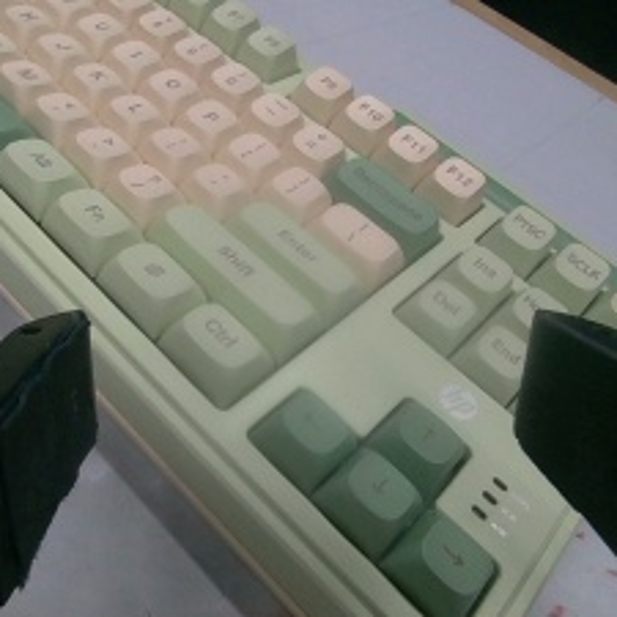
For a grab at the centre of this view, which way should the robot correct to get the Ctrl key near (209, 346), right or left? left
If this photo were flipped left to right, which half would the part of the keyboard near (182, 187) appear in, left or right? right
